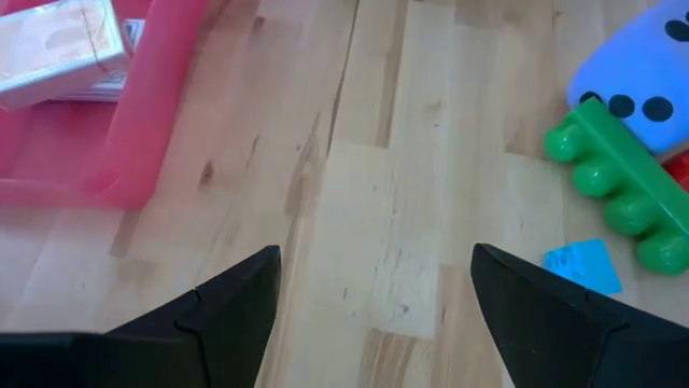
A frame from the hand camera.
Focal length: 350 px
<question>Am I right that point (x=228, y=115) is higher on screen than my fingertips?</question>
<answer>Yes</answer>
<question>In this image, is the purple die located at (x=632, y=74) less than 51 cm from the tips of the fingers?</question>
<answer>Yes</answer>
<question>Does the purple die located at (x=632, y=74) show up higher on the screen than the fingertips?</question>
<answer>Yes</answer>
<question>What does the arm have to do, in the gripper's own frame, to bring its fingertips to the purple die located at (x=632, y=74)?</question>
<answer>Right 17.2 cm, up 5.3 cm, forward 13.9 cm</answer>
